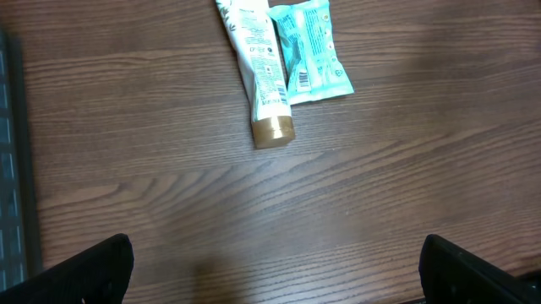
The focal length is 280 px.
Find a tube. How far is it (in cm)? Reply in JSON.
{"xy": [269, 84], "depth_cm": 31.2}
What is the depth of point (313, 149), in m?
0.355
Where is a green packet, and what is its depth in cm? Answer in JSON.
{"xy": [319, 81], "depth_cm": 34.1}
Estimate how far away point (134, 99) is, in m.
0.338
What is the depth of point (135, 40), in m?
0.346
